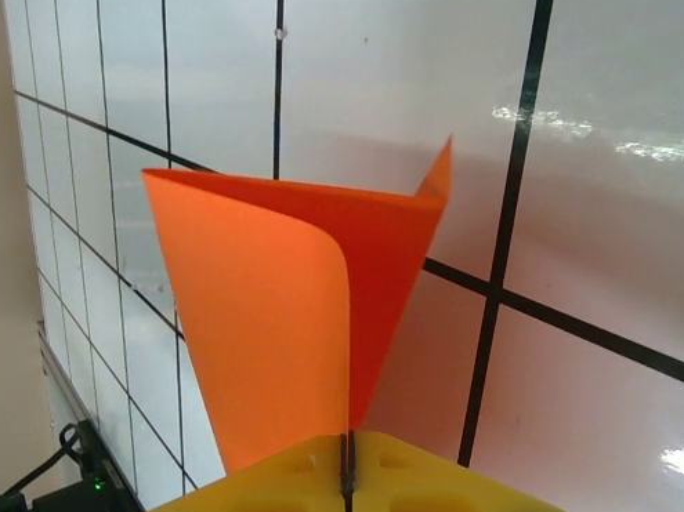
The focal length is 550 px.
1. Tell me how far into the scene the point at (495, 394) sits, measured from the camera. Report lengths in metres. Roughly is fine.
0.14
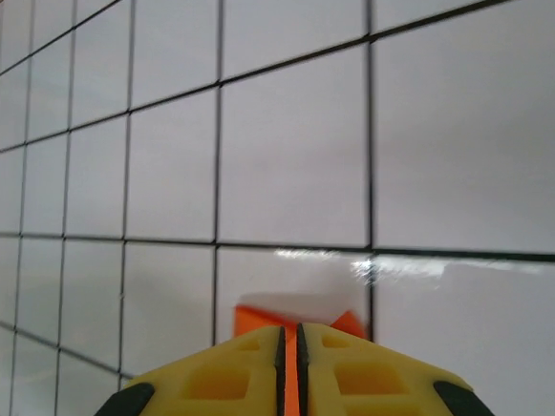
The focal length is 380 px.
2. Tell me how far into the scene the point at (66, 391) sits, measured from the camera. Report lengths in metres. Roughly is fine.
0.33
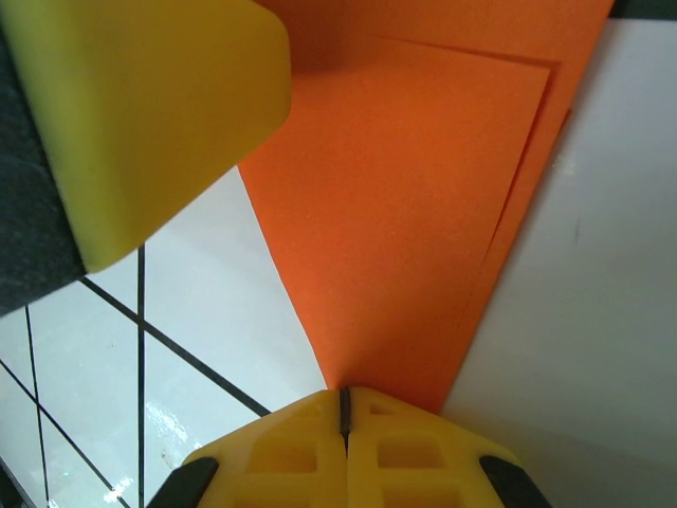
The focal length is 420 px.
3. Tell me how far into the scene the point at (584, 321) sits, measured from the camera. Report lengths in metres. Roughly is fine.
0.06
